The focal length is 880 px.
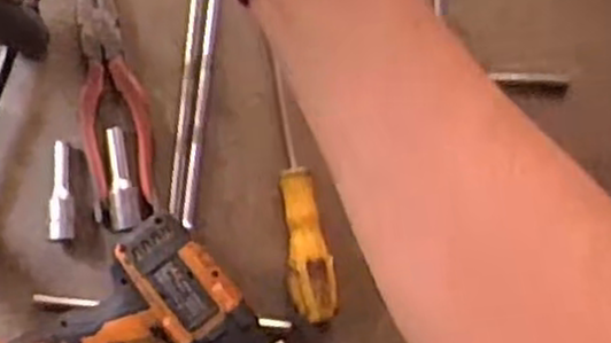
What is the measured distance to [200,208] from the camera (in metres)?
0.703

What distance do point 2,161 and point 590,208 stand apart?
486 millimetres

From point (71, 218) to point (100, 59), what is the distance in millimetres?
124

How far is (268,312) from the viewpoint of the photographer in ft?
2.260

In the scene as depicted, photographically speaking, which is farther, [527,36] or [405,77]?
[527,36]

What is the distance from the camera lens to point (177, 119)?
679 millimetres

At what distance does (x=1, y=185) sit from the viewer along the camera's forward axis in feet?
2.170

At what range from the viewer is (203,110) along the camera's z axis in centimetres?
68.4

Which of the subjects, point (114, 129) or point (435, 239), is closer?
point (435, 239)

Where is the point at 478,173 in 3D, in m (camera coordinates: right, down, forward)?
(0.054, 0.001, 0.293)

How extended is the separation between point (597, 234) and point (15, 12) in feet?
1.326

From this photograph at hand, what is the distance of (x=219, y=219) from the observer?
0.695 m

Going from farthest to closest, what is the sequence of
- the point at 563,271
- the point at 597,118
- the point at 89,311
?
1. the point at 597,118
2. the point at 89,311
3. the point at 563,271

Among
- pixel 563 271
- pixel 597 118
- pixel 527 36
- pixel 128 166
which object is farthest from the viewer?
pixel 597 118

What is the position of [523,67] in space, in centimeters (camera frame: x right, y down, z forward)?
(18.2, -8.7, 79.0)

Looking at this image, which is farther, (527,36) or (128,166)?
(527,36)

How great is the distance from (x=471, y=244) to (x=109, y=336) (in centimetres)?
37.2

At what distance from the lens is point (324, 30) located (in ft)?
1.031

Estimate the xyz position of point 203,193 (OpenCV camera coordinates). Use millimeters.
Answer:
(-80, 17, 694)

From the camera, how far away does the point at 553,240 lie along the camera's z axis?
0.286 m

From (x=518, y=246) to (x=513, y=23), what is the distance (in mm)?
522

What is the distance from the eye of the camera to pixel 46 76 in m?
0.673

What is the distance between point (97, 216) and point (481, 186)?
42.7cm
